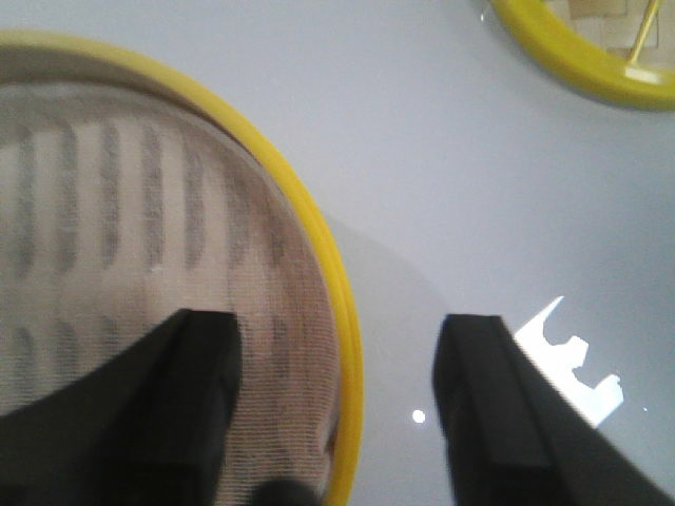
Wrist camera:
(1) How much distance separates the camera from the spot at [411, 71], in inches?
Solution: Approx. 12.0 in.
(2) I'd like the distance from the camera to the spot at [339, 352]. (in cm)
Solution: Approx. 20.4 cm.
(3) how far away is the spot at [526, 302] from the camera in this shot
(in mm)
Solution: Approx. 284 mm.
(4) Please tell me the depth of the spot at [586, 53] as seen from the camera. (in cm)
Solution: Approx. 28.8 cm.
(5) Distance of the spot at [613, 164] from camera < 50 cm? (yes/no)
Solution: Yes.
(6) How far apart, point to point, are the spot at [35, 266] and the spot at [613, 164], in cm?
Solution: Approx. 29.2 cm.
